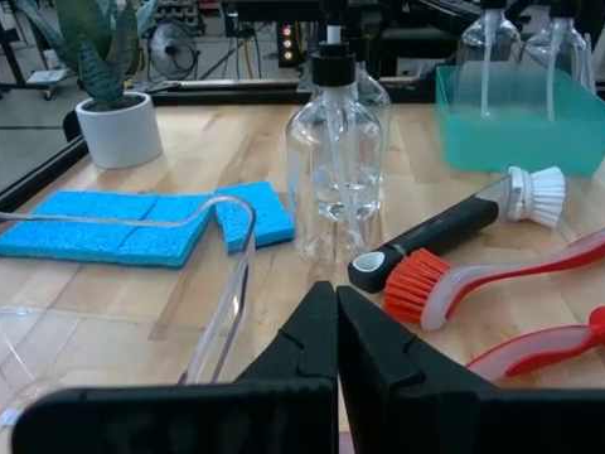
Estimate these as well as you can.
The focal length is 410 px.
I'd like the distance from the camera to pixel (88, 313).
About 334 mm.
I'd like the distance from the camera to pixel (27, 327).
About 323 mm.
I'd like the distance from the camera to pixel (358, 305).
About 90 mm.
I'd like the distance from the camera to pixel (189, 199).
About 440 mm.
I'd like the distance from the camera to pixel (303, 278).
About 358 mm.
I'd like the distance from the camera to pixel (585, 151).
About 466 mm.
